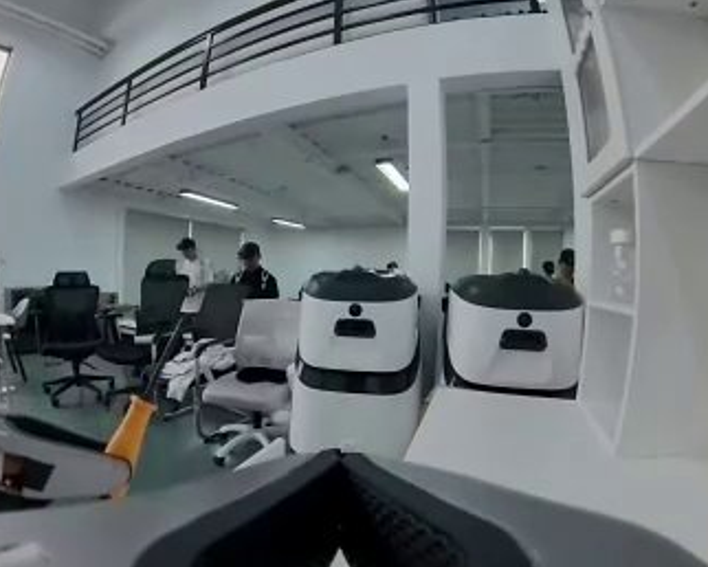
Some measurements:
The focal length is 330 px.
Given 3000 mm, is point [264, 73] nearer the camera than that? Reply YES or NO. YES
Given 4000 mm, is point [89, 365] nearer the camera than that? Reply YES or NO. YES
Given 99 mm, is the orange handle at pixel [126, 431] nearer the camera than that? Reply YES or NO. NO
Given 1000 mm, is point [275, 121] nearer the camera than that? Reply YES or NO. NO
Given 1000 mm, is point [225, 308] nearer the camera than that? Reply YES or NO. NO
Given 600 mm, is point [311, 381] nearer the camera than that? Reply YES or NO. NO
